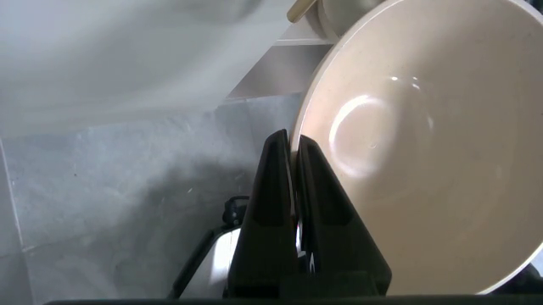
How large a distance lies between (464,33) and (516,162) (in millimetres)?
80

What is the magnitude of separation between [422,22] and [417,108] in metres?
0.054

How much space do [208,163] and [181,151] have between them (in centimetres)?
7.5

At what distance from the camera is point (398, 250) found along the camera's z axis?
0.527 ft

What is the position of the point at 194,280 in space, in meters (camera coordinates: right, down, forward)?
(-0.129, 0.215, 0.466)

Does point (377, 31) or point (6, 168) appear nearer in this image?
point (377, 31)

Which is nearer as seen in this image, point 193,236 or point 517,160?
point 517,160

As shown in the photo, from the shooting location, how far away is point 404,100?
0.563ft

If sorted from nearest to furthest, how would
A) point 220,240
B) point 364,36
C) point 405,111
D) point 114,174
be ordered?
point 364,36
point 405,111
point 220,240
point 114,174

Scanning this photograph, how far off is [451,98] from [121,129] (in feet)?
2.178

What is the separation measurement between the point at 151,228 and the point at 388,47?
2.211ft

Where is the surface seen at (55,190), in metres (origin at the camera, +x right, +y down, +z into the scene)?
(-0.462, 0.077, 0.587)

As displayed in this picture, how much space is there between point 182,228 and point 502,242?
2.189 feet

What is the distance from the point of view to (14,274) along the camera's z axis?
523 mm

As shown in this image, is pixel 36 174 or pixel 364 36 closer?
pixel 364 36

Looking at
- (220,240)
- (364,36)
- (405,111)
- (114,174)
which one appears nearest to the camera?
(364,36)

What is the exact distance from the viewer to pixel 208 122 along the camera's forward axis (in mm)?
728

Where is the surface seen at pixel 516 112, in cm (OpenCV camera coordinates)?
(13.8, -2.4, 15.3)

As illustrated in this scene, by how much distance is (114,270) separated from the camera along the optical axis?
0.635m

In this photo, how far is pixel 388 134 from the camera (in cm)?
17.6

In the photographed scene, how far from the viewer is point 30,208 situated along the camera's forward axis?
1.865 ft

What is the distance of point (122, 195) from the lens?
0.643m

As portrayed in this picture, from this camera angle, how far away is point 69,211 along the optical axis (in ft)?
1.960
